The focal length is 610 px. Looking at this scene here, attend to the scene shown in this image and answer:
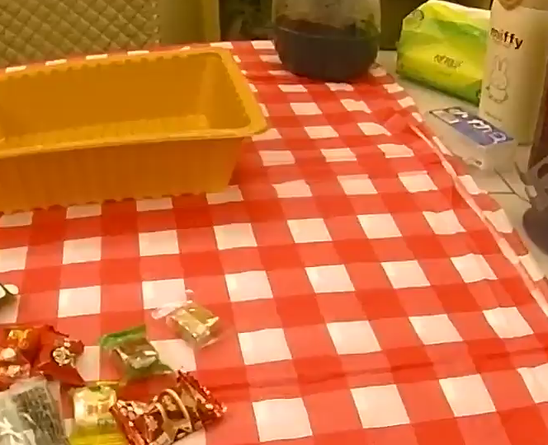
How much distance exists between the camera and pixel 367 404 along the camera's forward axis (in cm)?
32.8

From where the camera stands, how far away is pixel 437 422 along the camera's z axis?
319mm

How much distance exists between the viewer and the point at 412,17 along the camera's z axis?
2.391 ft

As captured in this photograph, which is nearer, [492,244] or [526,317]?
[526,317]

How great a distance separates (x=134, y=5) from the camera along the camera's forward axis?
51.72 inches

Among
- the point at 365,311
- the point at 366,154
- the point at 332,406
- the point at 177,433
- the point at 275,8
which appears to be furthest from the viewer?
the point at 275,8

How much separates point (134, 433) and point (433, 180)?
35.1cm

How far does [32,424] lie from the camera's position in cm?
27.6

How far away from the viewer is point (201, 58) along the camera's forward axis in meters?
0.609

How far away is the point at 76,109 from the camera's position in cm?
60.0

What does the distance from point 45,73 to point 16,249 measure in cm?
23.1

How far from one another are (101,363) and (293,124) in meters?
0.350

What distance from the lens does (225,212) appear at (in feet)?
1.561

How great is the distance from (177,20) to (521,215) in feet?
4.113

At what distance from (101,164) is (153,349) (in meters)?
0.173

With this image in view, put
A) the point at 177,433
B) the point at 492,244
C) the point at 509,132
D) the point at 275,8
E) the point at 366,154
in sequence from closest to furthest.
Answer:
1. the point at 177,433
2. the point at 492,244
3. the point at 366,154
4. the point at 509,132
5. the point at 275,8

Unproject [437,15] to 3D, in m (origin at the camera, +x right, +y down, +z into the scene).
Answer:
(0.209, -0.261, 0.720)

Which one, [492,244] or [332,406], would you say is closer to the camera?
[332,406]

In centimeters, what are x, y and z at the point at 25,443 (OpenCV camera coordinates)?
(-11.9, 10.6, 26.7)

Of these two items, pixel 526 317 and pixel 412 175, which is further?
pixel 412 175

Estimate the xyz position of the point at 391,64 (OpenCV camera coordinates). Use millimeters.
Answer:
(162, -213, 800)

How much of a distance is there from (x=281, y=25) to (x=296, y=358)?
1.551 feet

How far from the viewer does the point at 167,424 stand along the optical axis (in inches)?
11.68
